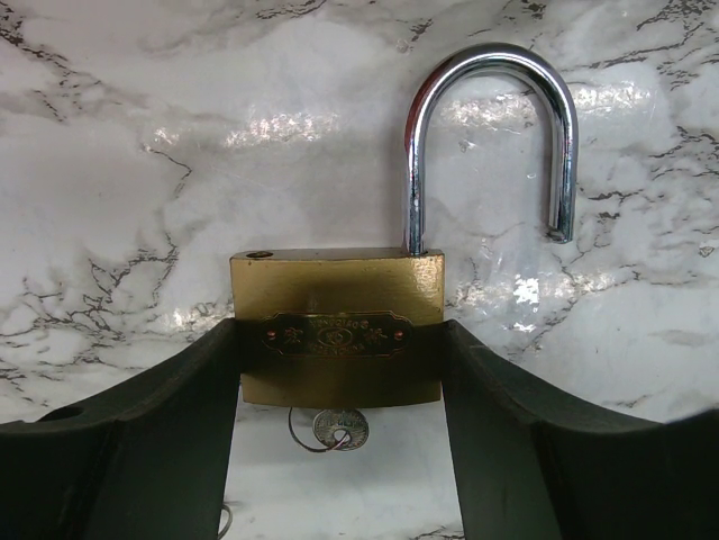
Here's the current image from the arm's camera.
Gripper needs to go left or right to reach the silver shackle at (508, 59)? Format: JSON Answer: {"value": "right"}
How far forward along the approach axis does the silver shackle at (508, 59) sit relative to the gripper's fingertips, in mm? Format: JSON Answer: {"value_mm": 50}
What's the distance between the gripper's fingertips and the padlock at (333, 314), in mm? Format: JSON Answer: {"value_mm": 18}
